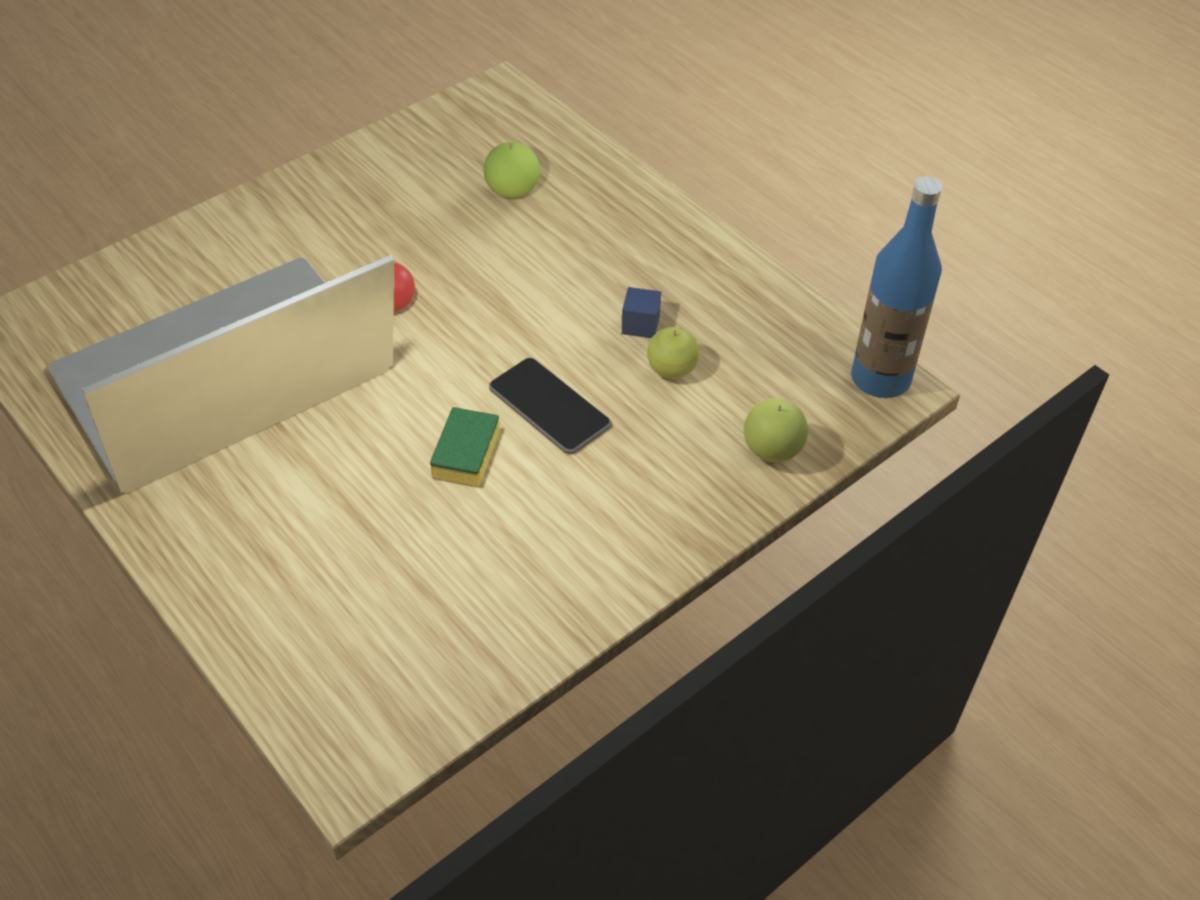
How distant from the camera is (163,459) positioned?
1.547 meters

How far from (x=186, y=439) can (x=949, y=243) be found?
1.816 m

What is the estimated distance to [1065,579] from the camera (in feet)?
7.502

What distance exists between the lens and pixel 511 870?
3.877 feet

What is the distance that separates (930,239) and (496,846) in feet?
2.684

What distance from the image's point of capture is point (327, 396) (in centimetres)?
165.1

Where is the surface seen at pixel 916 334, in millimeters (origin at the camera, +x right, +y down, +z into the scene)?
(372, -136, 1586)

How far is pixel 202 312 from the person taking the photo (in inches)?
68.29

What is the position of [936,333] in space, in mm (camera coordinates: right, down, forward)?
(663, -230, 2661)

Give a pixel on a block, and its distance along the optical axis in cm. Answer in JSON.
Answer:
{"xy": [641, 312], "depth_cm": 169.6}

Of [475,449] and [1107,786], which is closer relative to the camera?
[475,449]

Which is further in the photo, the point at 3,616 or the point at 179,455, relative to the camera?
the point at 3,616

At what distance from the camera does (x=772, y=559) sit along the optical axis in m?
2.308

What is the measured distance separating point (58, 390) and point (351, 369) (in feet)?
1.209

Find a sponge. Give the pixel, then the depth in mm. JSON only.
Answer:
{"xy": [465, 446], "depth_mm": 1572}

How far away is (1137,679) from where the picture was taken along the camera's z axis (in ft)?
7.097

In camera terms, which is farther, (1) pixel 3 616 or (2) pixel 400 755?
(1) pixel 3 616

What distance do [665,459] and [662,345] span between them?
14.5cm

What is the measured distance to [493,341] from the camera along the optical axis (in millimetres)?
1722
